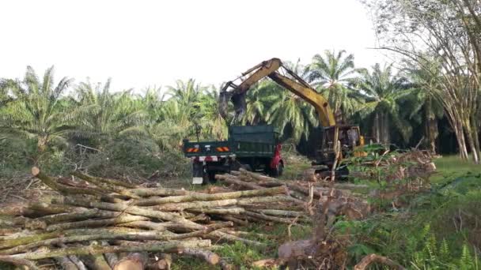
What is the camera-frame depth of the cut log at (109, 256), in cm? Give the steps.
Edge pixels: (100, 240), (114, 266)
Real size across the line of sight ≈ 35.1 cm
Apparent size = √((114 - 100)² + (266 - 240)²) = 30 px
Focal length ≈ 450 px
Distance = focal length · real size / apparent size = 450 · 35.1 / 30 = 526.5 cm
